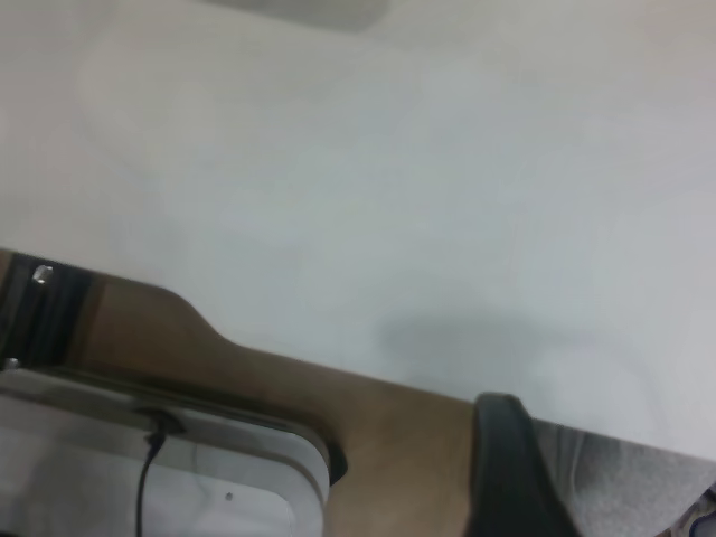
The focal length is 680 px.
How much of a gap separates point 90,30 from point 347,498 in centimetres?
76.4

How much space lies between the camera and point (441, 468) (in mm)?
1005

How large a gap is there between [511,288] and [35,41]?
35.1 centimetres

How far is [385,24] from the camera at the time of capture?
450 millimetres

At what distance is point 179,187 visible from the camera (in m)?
0.45

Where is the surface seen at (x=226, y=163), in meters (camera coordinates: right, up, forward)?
(-0.082, 0.072, 0.446)

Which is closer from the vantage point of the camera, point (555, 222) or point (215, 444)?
point (555, 222)

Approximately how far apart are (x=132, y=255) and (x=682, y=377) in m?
0.36

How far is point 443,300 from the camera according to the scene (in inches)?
17.33

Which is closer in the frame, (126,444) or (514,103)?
(514,103)

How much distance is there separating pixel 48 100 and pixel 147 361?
638 mm

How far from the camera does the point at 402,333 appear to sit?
0.44 m

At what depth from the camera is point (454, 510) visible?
3.300 feet

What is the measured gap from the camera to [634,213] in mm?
442

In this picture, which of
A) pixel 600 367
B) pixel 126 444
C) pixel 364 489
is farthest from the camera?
pixel 364 489

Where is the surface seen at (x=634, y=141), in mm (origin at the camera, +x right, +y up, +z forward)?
(183, 86, 444)

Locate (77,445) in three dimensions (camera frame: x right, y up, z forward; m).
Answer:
(-0.280, -0.175, 0.701)

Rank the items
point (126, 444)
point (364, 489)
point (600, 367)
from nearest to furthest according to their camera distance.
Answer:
point (600, 367) → point (126, 444) → point (364, 489)

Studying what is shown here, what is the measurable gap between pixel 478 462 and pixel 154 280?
1.223ft

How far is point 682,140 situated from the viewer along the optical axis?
0.44 metres

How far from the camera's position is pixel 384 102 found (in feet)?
1.47

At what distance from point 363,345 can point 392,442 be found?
60.6 cm

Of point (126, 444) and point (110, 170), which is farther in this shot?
point (126, 444)
